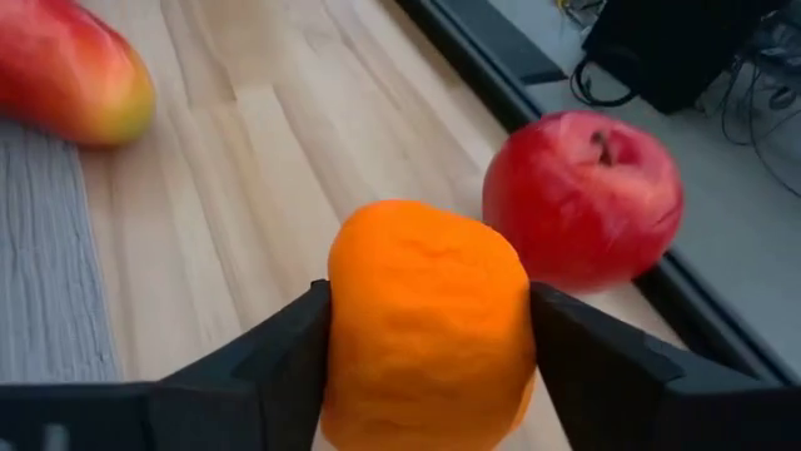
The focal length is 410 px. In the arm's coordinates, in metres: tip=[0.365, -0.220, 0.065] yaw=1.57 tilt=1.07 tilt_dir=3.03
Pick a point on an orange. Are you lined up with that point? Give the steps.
Orange: at (426, 312)
Spot straight below the gripper: (436, 296)
Error right in the image ≈ -0.007 m
Error up in the image ≈ -0.014 m
Image right, in the arm's axes = (cos(yaw), sin(yaw)) = (cos(1.57), sin(1.57)) = (0.001, 1.000)
Image up, in the arm's axes = (-sin(yaw), cos(yaw)) = (-1.000, 0.001)
Move = error right × image right + error up × image up = -0.007 × (0.001, 1.000) + (-0.014) × (-1.000, 0.001) = (0.014, -0.007) m
Target = tip + move = (0.365, -0.220) + (0.014, -0.007) = (0.379, -0.227) m
Distance to move = √(0.014² + (-0.007)²) = 0.016 m
Lined up (within 0.02 m)? 0.016 < 0.02, so yes
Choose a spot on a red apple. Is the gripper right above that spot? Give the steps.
Red apple: at (582, 194)
Spot straight below the gripper: (436, 296)
Error right in the image ≈ 0.060 m
Error up in the image ≈ 0.049 m
Image right, in the arm's axes = (cos(yaw), sin(yaw)) = (cos(1.57), sin(1.57)) = (0.001, 1.000)
Image up, in the arm's axes = (-sin(yaw), cos(yaw)) = (-1.000, 0.001)
Move = error right × image right + error up × image up = 0.060 × (0.001, 1.000) + 0.049 × (-1.000, 0.001) = (-0.049, 0.060) m
Target = tip + move = (0.365, -0.220) + (-0.049, 0.060) = (0.316, -0.160) m
Distance to move = √((-0.049)² + 0.060²) = 0.077 m
Lined up (within 0.02 m)? 0.077 ≥ 0.02, so no
